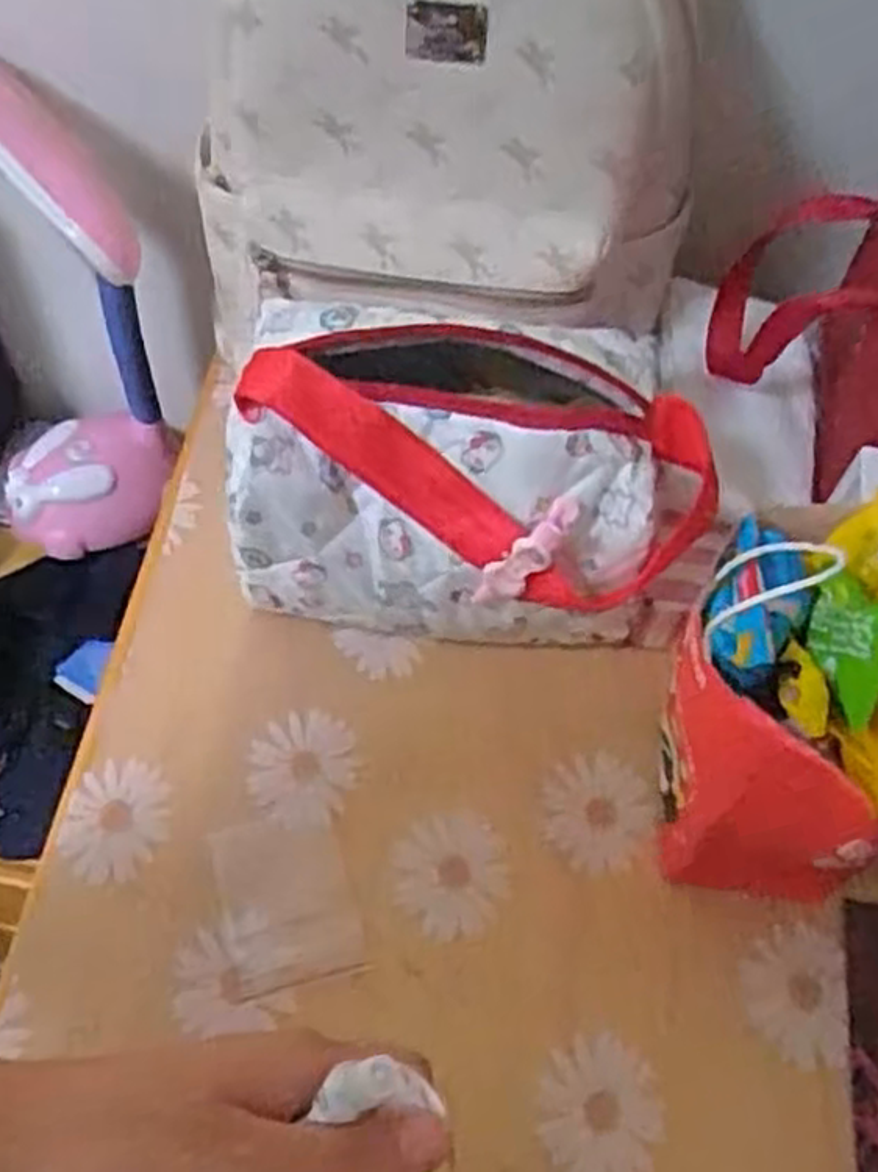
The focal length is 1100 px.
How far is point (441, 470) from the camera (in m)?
0.472
